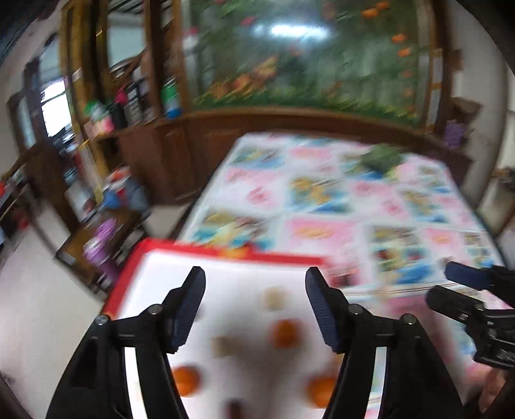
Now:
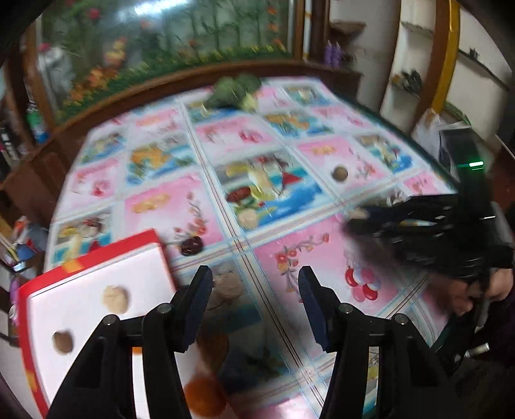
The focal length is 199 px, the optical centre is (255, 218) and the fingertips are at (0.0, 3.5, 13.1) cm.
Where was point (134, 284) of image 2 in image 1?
[295, 292]
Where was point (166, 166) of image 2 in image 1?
[325, 205]
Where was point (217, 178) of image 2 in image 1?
[367, 235]
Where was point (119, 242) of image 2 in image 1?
[289, 255]
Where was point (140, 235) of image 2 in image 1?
[311, 257]
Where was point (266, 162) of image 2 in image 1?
[402, 237]
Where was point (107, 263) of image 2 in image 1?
[274, 267]
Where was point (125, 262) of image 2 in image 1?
[291, 273]
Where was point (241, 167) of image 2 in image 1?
[385, 233]
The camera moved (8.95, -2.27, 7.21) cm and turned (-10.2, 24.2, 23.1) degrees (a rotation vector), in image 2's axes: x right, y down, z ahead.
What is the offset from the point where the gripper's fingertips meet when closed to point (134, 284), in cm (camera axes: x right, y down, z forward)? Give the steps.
In image 1: (295, 292)
Lens distortion: too large to triangulate
Depth by eye ≈ 16.2 cm
Right of the camera ≈ -12.0 cm
Down from the camera ≈ 6.6 cm
From the fingertips = (right, down, depth) - fingertips = (-12.0, 6.6, 16.2) - (0.0, 3.5, 13.1) = (-12.0, 3.1, 3.1) cm
Between the fingers? no
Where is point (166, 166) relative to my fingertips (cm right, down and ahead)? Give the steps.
In image 1: (325, 205)
Lens distortion: too large to triangulate
Depth by eye ≈ 28.1 cm
Right of the camera ≈ -13.9 cm
Down from the camera ≈ -8.1 cm
From the fingertips = (right, down, depth) - fingertips = (-13.9, -8.1, 28.1) - (0.0, 3.5, 13.1) = (-13.9, -11.6, 15.0) cm
Between the fingers? no
